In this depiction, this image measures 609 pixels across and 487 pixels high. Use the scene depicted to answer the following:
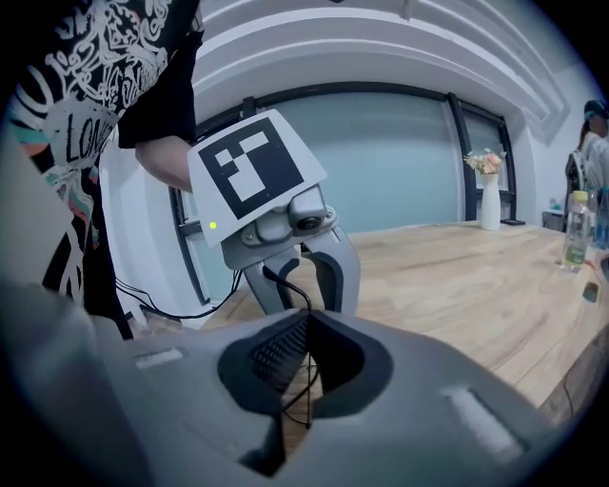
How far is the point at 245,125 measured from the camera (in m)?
0.09

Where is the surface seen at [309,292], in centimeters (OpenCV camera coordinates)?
(0.6, 10.2, 27.2)

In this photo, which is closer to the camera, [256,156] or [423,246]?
[256,156]

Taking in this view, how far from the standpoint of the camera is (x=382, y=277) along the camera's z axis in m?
0.28

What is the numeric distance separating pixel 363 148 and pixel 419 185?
1.644 ft

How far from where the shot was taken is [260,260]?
128 millimetres

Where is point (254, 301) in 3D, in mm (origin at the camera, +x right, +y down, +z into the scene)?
(-104, 121, 265)

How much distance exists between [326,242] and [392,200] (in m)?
1.05

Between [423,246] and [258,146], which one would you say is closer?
[258,146]

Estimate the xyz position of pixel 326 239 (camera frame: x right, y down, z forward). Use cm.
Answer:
(1.9, -0.1, 13.6)

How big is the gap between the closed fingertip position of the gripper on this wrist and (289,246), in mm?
53

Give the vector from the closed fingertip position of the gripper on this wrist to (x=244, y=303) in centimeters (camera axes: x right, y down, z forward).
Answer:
(-11.7, 7.3, 15.1)

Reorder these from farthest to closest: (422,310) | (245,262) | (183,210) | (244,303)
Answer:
(183,210) → (244,303) → (422,310) → (245,262)

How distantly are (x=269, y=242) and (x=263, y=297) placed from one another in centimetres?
5.8

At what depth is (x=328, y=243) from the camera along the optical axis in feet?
0.45

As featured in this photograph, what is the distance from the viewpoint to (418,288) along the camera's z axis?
0.694 feet

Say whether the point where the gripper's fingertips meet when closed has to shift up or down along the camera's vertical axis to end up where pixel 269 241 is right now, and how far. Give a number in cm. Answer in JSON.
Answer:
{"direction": "up", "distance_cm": 5.3}

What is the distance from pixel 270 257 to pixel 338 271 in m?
0.07

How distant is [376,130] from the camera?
82.7cm

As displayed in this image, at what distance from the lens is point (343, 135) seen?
86.8cm

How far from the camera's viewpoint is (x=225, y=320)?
0.21 meters

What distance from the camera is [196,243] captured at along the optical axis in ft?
3.78

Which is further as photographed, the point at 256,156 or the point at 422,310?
the point at 422,310

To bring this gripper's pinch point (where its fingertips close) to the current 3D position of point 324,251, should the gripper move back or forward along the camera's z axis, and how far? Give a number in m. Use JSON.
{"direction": "forward", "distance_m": 0.029}

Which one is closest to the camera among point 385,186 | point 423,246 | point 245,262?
point 245,262

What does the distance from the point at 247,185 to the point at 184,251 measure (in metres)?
1.49

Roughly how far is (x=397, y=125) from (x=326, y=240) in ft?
4.15
